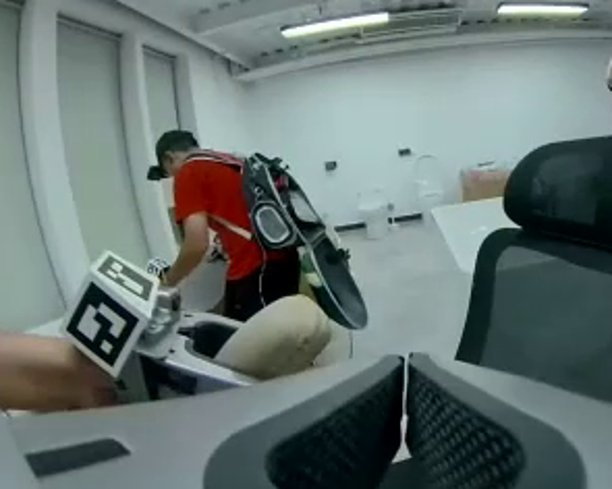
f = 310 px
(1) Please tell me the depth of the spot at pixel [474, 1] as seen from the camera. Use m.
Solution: 2.78
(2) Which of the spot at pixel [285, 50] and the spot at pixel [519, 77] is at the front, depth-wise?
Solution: spot at pixel [519, 77]
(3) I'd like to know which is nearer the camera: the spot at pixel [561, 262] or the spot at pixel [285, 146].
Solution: spot at pixel [561, 262]
